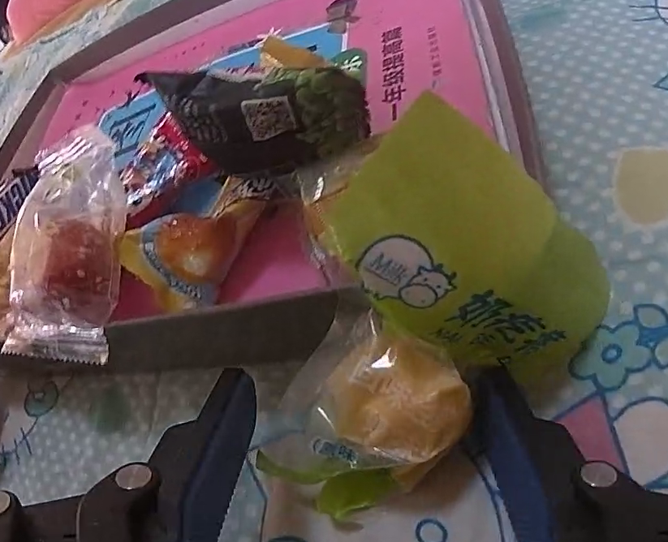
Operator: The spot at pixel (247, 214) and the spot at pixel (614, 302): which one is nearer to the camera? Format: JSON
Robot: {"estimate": "spot at pixel (614, 302)"}
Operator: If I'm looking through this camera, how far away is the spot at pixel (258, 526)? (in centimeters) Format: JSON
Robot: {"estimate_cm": 12.0}
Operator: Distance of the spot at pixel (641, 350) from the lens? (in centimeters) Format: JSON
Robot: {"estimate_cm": 10.0}
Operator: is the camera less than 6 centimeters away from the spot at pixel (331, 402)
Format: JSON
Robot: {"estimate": false}
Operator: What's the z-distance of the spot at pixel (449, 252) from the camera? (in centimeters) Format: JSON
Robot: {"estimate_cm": 8.5}
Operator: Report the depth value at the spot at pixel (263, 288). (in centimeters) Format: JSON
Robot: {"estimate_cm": 15.3}
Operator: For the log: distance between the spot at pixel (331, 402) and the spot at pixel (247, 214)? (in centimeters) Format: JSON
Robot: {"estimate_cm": 7.6}
